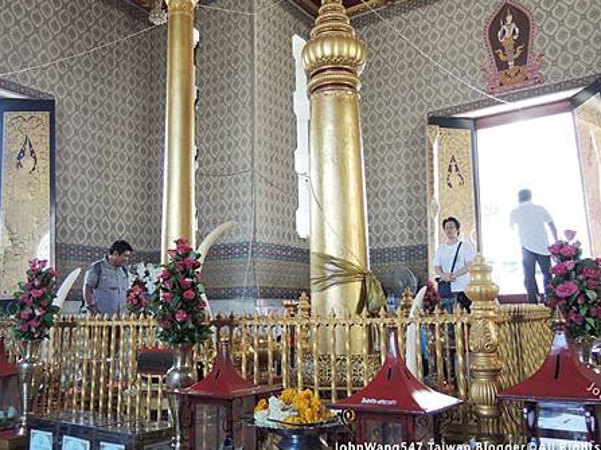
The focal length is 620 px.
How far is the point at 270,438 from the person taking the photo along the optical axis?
2888mm

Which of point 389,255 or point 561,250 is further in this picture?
point 389,255

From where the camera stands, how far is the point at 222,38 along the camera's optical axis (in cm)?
747

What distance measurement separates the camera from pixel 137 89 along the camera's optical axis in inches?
308

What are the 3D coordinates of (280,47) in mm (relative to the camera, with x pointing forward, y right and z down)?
(7665, -253, -2214)

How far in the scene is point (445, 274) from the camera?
195 inches

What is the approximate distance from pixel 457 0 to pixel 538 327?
5505 millimetres

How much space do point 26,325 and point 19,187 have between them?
3138 mm

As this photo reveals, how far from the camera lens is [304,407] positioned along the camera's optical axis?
2.30m

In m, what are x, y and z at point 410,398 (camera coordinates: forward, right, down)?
(2.23, 0.40, 0.62)

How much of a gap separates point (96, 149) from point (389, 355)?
568 centimetres

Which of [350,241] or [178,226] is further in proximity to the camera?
[178,226]

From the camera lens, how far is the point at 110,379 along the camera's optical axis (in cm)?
356

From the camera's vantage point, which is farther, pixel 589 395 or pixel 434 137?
pixel 434 137

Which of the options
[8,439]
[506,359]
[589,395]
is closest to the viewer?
[589,395]

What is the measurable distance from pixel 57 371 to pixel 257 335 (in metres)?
1.51

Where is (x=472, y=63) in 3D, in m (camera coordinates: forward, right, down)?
(7.57, 2.10, -1.97)

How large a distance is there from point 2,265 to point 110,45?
10.0 feet

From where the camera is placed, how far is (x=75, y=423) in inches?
120

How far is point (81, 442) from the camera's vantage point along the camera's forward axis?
2969 millimetres

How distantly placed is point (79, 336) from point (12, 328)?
49cm

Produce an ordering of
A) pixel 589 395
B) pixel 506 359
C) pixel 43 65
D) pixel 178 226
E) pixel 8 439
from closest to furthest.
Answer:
pixel 589 395 < pixel 506 359 < pixel 8 439 < pixel 178 226 < pixel 43 65

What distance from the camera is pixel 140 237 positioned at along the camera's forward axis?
759 centimetres
